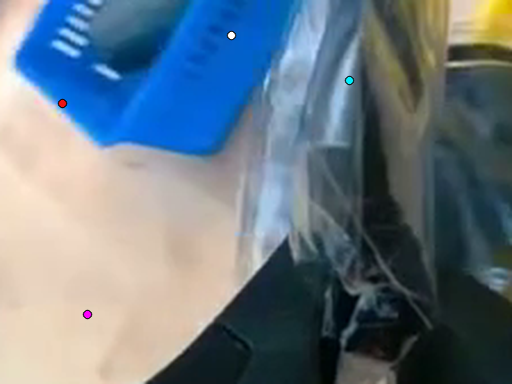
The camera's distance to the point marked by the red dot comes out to 319 mm.
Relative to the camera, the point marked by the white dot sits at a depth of 295 mm.
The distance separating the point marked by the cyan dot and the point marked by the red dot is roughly 253 mm.
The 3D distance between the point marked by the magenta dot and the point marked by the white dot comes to 147 mm.
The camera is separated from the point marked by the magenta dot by 348 mm.
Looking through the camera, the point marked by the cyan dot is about 85 mm away.
